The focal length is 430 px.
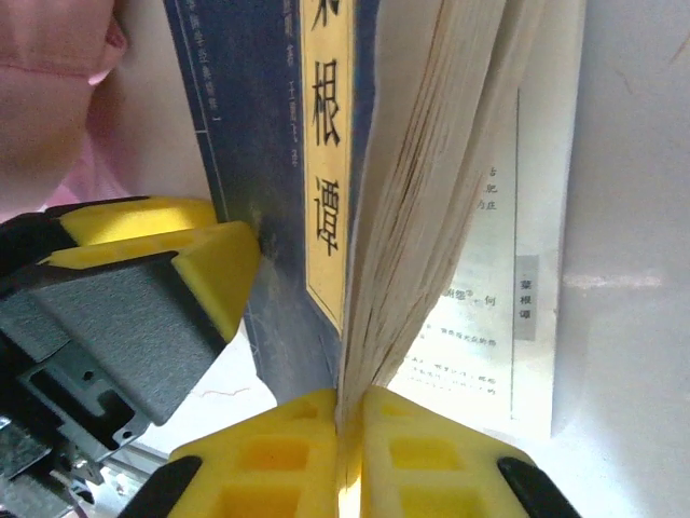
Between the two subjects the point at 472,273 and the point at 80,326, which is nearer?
the point at 80,326

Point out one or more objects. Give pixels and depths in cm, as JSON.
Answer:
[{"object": "student bag", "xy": [54, 97], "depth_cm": 15.9}, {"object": "book cover", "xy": [325, 162], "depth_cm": 9.3}]

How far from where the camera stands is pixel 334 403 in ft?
0.273

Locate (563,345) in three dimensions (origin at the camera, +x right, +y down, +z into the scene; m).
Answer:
(0.070, 0.027, 0.133)

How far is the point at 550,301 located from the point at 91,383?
0.142m

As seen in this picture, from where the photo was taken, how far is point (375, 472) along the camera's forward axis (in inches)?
2.37

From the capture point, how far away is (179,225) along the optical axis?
7.10 inches

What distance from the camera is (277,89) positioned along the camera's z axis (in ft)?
0.373

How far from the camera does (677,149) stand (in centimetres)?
10.0

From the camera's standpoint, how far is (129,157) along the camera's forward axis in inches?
7.93

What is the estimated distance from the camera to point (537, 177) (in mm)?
118

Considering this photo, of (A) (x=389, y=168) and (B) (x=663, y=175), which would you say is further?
(B) (x=663, y=175)

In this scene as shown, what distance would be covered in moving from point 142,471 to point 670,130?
423 mm

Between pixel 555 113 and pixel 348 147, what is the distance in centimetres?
6.4

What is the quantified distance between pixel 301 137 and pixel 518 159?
61mm

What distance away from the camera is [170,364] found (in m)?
0.130

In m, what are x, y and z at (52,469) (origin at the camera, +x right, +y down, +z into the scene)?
(-0.086, 0.062, 0.124)

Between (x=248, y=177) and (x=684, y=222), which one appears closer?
(x=684, y=222)
